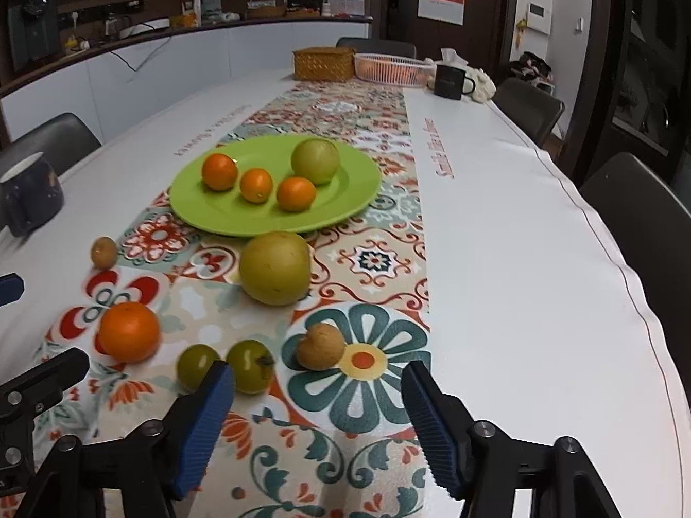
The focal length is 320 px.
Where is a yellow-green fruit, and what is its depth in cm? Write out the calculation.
Position in the image: (274, 263)
Endpoints: (274, 231), (274, 305)
Size in the image = 305 - 231 = 74 px
True size ≈ 4.6 cm
Depth = focal length × true size / size in the image = 320 × 4.6 / 74 = 19.9 cm
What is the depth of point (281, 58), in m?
1.642
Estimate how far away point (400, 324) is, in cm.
20.7
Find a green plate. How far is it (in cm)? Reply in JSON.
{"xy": [225, 212], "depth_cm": 28.8}
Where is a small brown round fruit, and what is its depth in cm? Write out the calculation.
Position in the image: (320, 349)
Endpoints: (306, 368), (336, 327)
Size in the image = √((336 - 306)² + (368 - 327)²) = 51 px
True size ≈ 2.8 cm
Depth = focal length × true size / size in the image = 320 × 2.8 / 51 = 17.6 cm
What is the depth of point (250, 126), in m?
0.493
